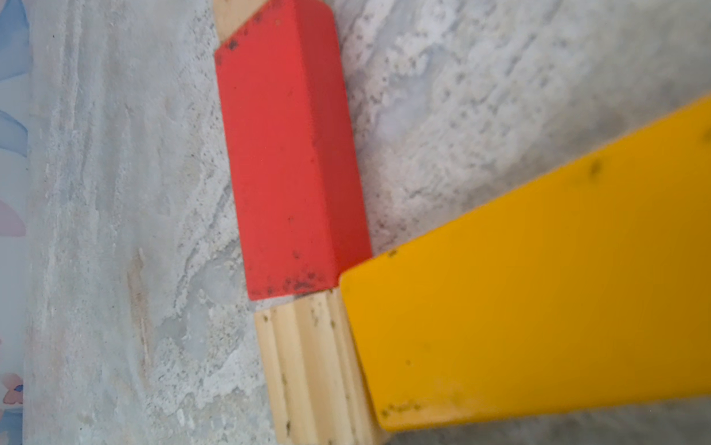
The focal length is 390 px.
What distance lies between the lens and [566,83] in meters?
0.066

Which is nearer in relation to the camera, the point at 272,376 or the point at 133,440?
the point at 272,376

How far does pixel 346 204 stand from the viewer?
8.2 cm

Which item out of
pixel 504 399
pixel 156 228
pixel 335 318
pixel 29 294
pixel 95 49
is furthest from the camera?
pixel 29 294

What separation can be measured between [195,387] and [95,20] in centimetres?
16.8

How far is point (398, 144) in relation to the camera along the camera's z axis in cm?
8.5

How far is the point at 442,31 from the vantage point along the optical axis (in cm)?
7.9

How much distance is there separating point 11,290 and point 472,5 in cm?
44.5

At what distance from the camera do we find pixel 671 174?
46 mm

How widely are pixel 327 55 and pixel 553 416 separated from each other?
0.263ft

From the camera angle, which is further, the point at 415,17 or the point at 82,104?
the point at 82,104

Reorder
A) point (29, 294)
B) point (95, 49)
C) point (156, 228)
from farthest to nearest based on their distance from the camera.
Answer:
1. point (29, 294)
2. point (95, 49)
3. point (156, 228)

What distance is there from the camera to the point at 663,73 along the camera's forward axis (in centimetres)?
5.9

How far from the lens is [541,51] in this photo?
68 millimetres

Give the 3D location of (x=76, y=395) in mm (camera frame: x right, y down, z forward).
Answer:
(-171, 99, 219)

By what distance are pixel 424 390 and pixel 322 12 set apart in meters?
0.077

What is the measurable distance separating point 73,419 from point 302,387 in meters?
0.234

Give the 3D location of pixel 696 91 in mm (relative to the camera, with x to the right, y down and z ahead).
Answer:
(46, -16, 57)

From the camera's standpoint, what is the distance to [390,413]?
6.7 cm

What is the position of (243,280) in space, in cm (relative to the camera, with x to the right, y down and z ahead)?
(-3.5, 1.7, 11.7)

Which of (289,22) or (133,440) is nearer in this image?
(289,22)

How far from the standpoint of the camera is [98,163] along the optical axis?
0.617ft

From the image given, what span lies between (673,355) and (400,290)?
0.118ft
